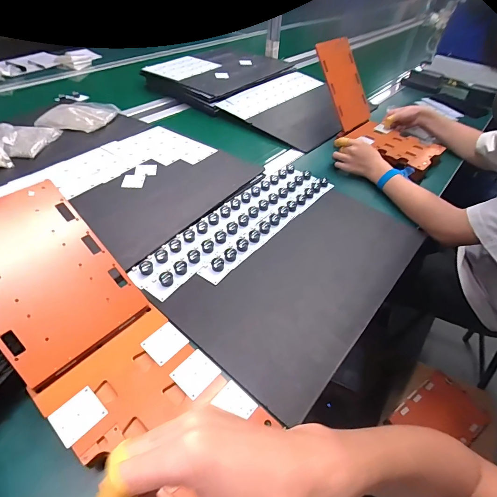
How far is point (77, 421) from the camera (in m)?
0.35
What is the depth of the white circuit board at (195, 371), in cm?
38.9
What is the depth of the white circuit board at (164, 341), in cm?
41.6
